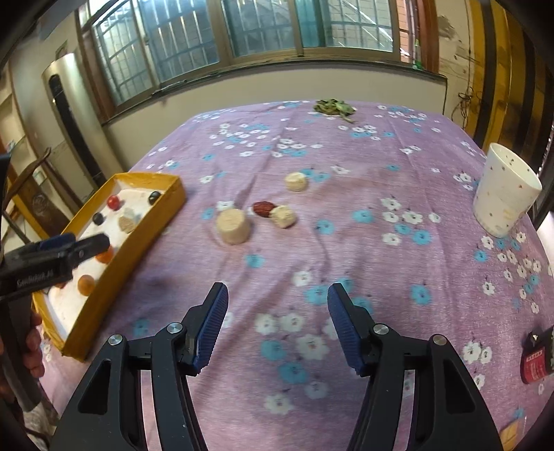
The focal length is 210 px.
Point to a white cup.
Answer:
[506, 194]

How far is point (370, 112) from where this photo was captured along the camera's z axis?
0.47 meters

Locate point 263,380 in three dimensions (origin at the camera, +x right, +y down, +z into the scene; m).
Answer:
(-0.009, 0.119, 0.140)

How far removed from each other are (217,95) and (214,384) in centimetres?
145.9

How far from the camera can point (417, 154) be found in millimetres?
312

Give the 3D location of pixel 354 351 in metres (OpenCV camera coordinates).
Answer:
(0.031, 0.047, 0.069)

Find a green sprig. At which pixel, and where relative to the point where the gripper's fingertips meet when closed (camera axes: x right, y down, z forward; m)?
(334, 107), offset (0.152, -0.355, 0.337)

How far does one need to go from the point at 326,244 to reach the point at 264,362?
0.13 m

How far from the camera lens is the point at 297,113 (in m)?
0.50

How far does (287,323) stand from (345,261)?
3.25 inches

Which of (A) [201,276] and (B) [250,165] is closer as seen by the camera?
(A) [201,276]

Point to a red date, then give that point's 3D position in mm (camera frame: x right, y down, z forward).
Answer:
(261,208), at (-16, -27, 252)

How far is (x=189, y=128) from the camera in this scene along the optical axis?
1.842 feet

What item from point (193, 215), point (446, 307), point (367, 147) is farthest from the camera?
point (367, 147)

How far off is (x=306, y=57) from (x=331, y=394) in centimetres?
141.1

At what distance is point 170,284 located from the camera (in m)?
0.21

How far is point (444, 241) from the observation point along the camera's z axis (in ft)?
0.63

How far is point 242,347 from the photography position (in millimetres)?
161

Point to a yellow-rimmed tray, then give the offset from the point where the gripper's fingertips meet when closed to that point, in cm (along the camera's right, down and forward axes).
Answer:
(139, 239), offset (-17.9, -2.6, 10.8)

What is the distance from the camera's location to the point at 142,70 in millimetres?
1171

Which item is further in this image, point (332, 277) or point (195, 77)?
point (195, 77)
